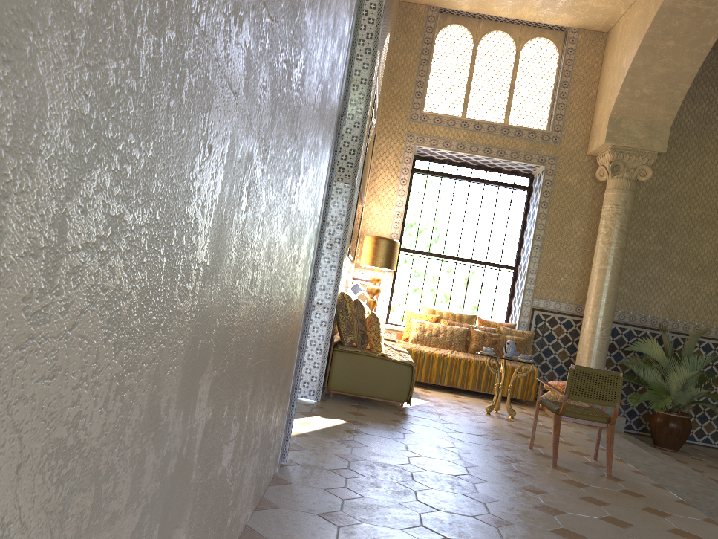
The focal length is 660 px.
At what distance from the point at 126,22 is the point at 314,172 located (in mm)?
3381

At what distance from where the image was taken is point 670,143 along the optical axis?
14211 mm

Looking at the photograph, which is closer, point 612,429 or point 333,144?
point 333,144

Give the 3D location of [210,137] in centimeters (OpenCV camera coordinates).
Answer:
(-46, -40, 203)

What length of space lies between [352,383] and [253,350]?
6306mm

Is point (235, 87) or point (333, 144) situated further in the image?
point (333, 144)

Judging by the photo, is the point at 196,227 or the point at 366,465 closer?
the point at 196,227

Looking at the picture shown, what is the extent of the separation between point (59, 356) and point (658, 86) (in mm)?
13482

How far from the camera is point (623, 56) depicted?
13.0 meters

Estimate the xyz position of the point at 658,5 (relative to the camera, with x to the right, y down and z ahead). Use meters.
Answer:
(5.11, -4.49, 11.51)

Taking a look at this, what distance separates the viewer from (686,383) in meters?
12.2

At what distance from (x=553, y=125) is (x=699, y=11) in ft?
11.6

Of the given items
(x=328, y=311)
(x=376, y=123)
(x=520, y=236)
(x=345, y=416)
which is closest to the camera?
(x=345, y=416)

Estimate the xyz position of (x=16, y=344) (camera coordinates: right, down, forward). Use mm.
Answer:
(-577, 126, 1096)

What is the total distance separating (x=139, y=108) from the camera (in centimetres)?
146

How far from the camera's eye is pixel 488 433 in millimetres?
8986

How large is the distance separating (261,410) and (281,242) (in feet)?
3.50

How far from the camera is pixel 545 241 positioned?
1419cm

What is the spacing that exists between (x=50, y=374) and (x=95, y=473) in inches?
16.2

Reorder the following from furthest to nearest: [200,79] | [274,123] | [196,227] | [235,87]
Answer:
[274,123]
[235,87]
[196,227]
[200,79]

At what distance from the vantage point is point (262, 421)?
163 inches

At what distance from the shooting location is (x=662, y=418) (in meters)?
12.5

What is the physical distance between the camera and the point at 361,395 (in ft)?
31.7
